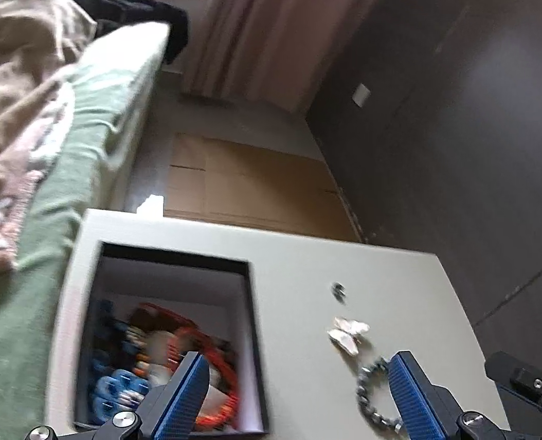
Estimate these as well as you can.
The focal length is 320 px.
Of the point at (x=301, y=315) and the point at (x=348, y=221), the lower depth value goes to the point at (x=301, y=315).
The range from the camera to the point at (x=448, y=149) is 79 cm.
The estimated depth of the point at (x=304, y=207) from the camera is 113 cm.
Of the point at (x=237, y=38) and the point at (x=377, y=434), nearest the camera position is the point at (x=377, y=434).
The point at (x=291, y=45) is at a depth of 135 cm.
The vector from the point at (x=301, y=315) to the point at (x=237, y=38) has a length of 137 cm.
